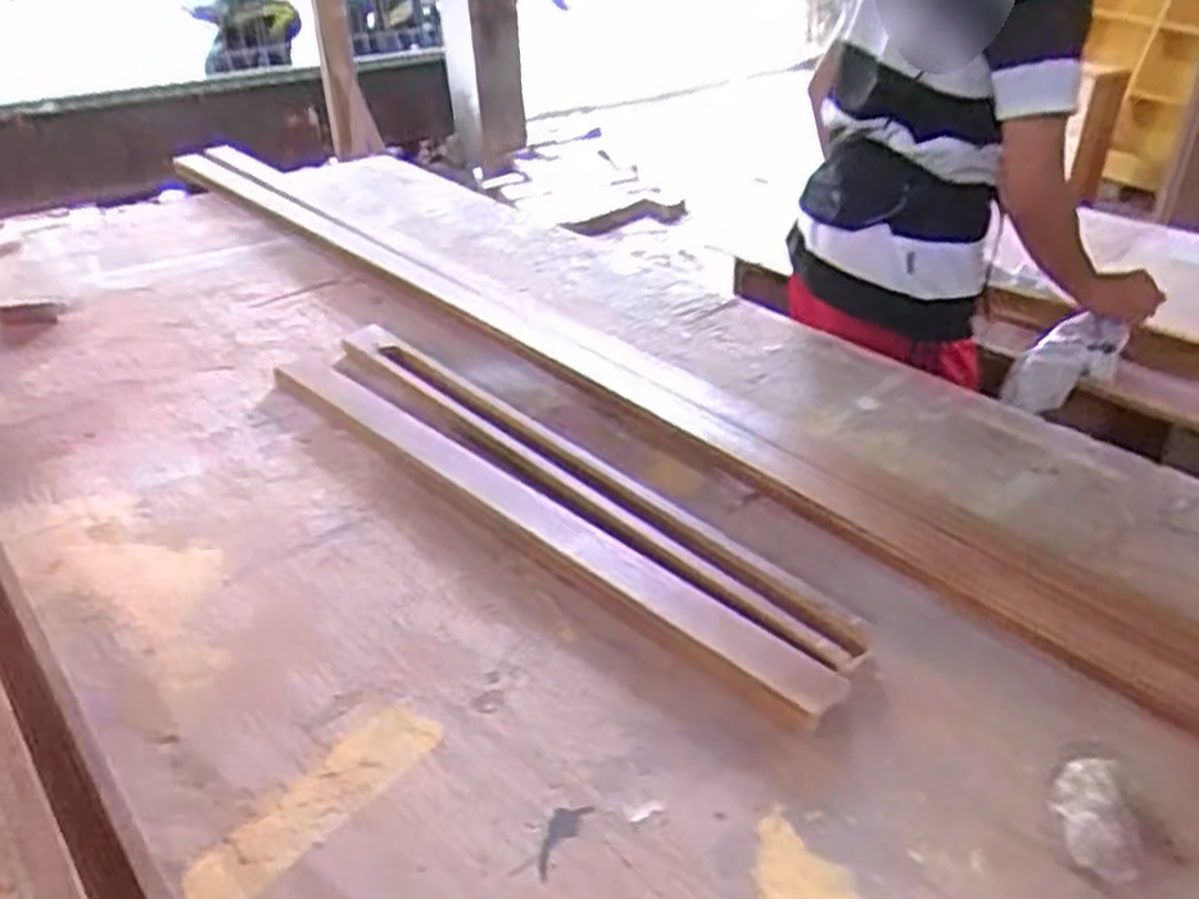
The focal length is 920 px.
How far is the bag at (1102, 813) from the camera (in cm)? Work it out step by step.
Endpoints: (1075, 758), (1118, 884)
Real size: about 10.4 cm
Size in pixels = sqrt((1118 - 1075)^2 + (884 - 758)^2) = 133 px
Depth = focal length * real size / size in pixels = 920 * 10.4 / 133 = 71.9 cm
